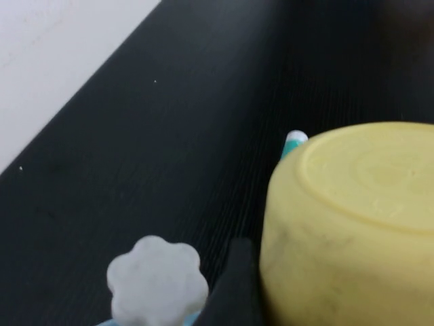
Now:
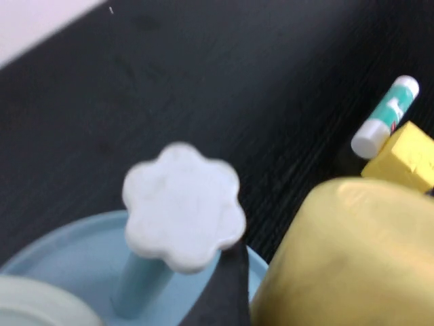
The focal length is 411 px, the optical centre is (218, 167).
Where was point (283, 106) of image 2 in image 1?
[200, 190]
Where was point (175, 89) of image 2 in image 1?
[98, 213]
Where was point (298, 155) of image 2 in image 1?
[228, 228]
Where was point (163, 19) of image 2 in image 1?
[68, 156]
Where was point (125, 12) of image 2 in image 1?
[30, 163]
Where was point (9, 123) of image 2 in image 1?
out of view
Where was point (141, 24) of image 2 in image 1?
[49, 168]
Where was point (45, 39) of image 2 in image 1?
out of view
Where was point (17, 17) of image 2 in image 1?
out of view
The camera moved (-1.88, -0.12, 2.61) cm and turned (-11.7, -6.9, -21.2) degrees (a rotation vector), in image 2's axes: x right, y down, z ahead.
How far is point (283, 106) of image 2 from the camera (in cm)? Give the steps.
Match in image 1: (200, 190)
Lens distortion: small
With the camera's turn undone = (200, 190) rotated by (11.7, 6.9, 21.2) degrees = (257, 108)
Parallax in x = 257 - 283 = -26 px
Pixels from centre = 257 - 218 = 39 px
Depth = (focal length * move right - pixels from centre * move ahead) / parallax = (411 * (-1.88) - 39 * 2.61) / (-26) = (-772.68 - 101.79) / (-26) = -874.47 / (-26) = 33.6 cm
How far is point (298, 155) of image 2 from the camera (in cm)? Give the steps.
Match in image 1: (228, 228)
Lens distortion: small
With the camera's turn undone = (228, 228) rotated by (11.7, 6.9, 21.2) degrees = (269, 154)
Parallax in x = 269 - 298 = -29 px
Pixels from centre = 269 - 218 = 51 px
Depth = (focal length * move right - pixels from centre * move ahead) / parallax = (411 * (-1.88) - 51 * 2.61) / (-29) = (-772.68 - 133.11) / (-29) = -905.79 / (-29) = 31.2 cm
